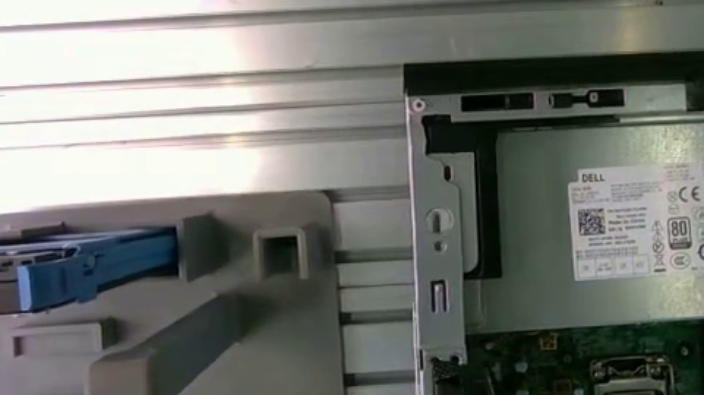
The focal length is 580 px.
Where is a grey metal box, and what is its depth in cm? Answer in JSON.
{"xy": [536, 293], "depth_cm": 21.9}
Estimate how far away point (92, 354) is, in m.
0.360
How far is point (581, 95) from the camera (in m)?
0.213
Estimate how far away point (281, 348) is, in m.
0.367
